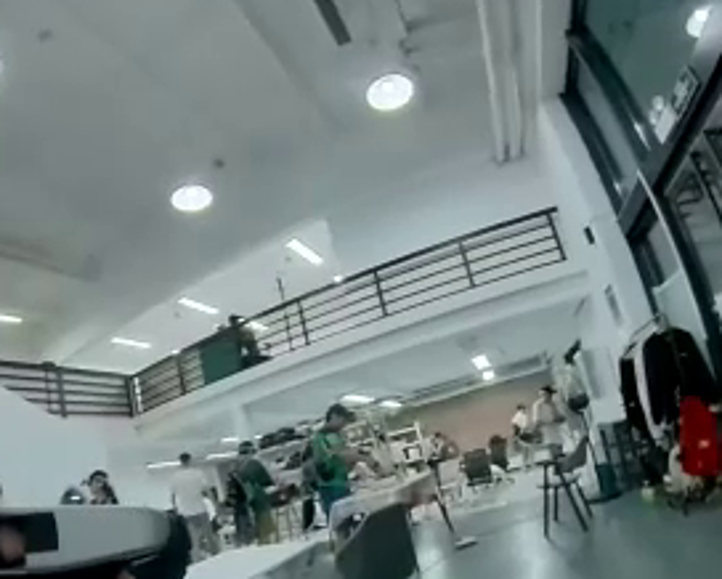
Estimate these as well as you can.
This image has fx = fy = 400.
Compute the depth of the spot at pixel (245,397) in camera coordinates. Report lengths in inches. 215.2 inches
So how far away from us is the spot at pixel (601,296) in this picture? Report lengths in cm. 404.9 centimetres
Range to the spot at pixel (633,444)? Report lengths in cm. 294.0 centimetres
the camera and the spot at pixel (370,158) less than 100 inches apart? no
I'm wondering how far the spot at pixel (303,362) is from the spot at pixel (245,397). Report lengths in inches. 39.0 inches
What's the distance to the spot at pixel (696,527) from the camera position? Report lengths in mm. 1703 millimetres
